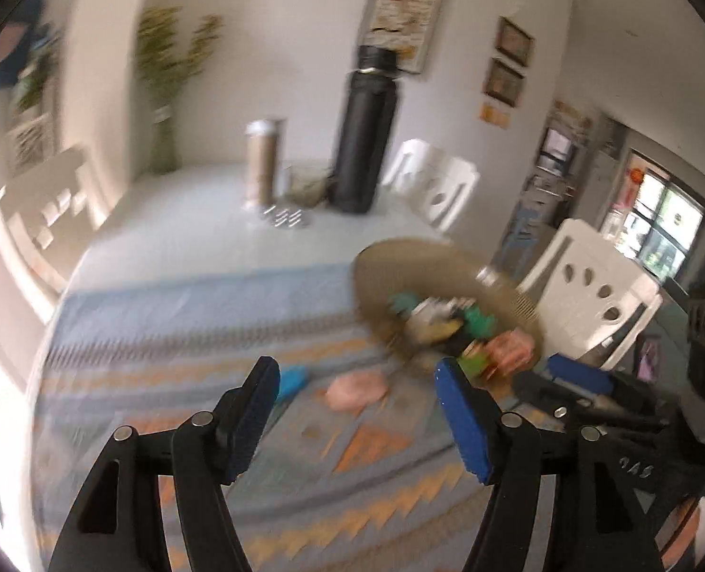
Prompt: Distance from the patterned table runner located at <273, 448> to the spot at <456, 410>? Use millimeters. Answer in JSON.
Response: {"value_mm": 201}

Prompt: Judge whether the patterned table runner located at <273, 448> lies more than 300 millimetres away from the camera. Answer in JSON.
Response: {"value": false}

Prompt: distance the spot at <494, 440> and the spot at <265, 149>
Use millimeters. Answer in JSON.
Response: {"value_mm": 588}

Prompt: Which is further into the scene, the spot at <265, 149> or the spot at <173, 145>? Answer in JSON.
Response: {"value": "spot at <173, 145>"}

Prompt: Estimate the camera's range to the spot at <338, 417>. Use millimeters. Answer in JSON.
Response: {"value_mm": 265}

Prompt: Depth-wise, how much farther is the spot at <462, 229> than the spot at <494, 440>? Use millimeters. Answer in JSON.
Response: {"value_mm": 1449}

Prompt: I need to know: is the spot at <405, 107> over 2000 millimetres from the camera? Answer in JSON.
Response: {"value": false}

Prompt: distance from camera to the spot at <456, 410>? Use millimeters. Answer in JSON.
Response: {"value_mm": 89}

